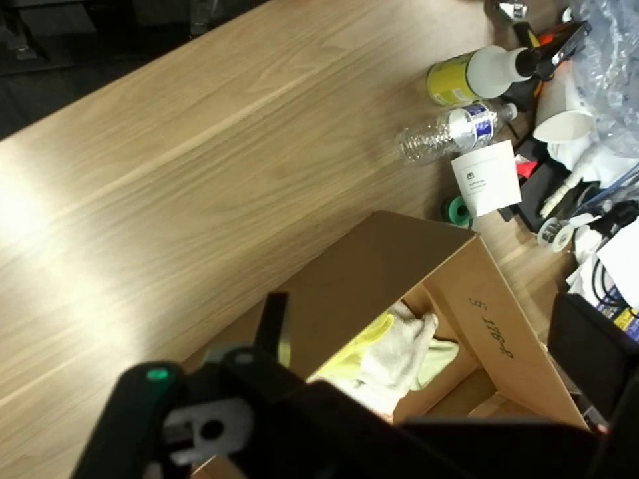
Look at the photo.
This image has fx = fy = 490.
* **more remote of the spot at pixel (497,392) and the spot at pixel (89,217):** spot at pixel (497,392)
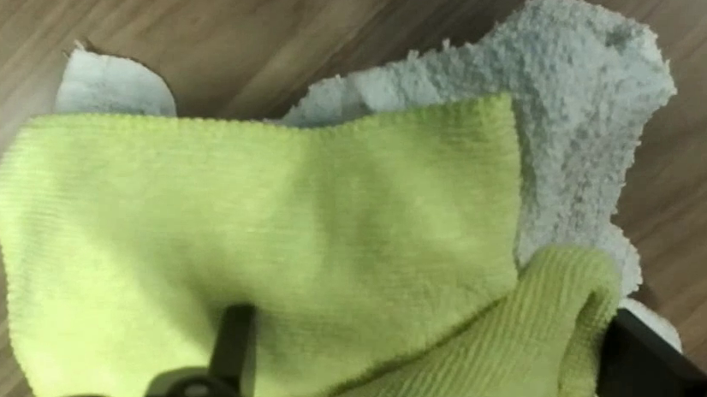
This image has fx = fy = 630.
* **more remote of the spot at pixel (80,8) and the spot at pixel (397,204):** spot at pixel (80,8)
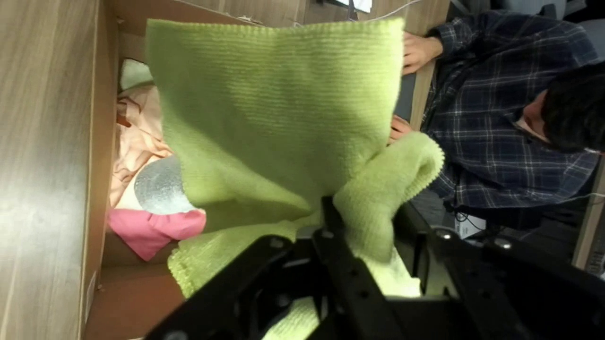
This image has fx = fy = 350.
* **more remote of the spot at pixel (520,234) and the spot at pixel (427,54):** spot at pixel (520,234)
